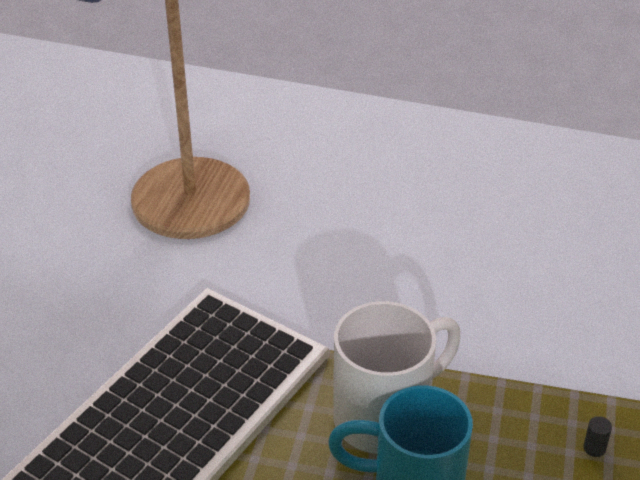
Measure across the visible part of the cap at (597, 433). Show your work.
Physical size ≈ 3.2 cm
Endpoints: (592, 456), (602, 417)
Apparent size = √((602 − 592)² + (456 − 417)²) = 40 px
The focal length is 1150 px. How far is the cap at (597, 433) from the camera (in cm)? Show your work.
Distance = focal length × physical size / apparent size = 1150 × 3.2 / 40 = 92.0 cm
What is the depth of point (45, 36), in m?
3.094
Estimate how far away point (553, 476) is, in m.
0.885
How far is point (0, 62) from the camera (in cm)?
131.8
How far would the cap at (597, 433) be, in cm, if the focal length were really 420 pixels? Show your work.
Distance = focal length × physical size / apparent size = 420 × 3.2 / 40 = 33.6 cm
